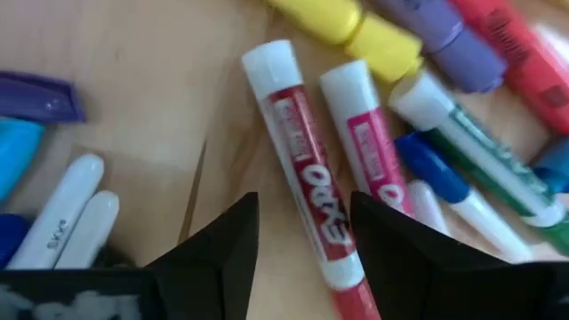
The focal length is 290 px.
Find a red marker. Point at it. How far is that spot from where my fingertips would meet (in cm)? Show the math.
Where the fingertips would meet: pixel (310, 209), depth ≈ 10.9 cm
Red marker: pixel (302, 164), depth ≈ 10.2 cm
Ahead = object depth - fingertip depth = 10.2 - 10.9 = -0.7 cm
Right of the fingertips ≈ -0.3 cm
Down from the fingertips ≈ -1.7 cm
Distance = √(ahead² + right² + down²) = √((-0.7)² + (-0.3)² + (-1.7)²) = 1.9 cm
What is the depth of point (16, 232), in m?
0.093
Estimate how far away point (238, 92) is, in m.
0.111
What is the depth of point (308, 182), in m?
0.103
